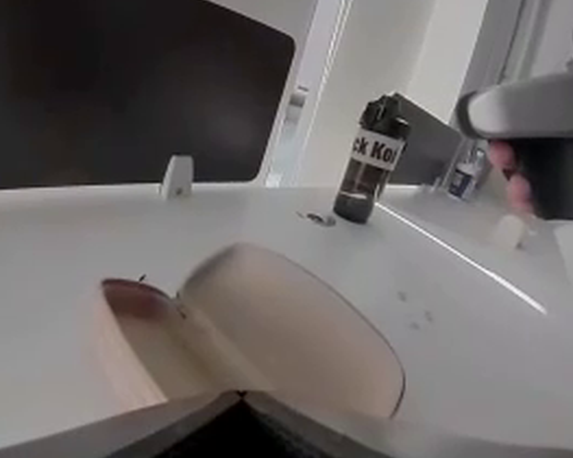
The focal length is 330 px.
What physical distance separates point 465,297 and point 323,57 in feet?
2.600

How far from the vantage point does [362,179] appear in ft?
1.851

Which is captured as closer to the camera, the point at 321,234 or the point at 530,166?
the point at 530,166

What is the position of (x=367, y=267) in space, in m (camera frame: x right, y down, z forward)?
(0.108, 0.050, 0.434)

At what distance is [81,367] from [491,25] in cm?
212.8

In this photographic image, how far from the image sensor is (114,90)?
0.317 meters

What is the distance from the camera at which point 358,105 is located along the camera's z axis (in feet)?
3.842

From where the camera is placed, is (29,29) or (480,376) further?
(480,376)

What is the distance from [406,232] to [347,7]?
69.9 cm

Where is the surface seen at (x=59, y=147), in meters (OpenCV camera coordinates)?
(-0.243, -0.091, 0.302)

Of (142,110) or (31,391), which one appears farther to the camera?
(142,110)

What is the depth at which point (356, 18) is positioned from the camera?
3.039 feet

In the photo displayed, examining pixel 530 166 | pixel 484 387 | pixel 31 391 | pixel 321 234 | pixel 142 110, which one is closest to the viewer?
pixel 31 391

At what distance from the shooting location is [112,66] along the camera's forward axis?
0.302 meters

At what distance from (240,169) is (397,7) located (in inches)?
41.65

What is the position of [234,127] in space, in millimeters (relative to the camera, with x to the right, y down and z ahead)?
(-75, -149, 465)

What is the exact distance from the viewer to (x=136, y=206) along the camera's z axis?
0.376 meters

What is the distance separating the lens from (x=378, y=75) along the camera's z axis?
118.3cm

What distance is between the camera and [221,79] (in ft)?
1.343

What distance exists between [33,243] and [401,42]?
1445 millimetres

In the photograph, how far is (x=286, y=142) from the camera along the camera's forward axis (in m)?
1.046

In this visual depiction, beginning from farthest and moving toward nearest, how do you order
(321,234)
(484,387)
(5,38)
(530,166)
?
1. (321,234)
2. (484,387)
3. (5,38)
4. (530,166)

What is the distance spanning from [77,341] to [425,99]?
167.9cm
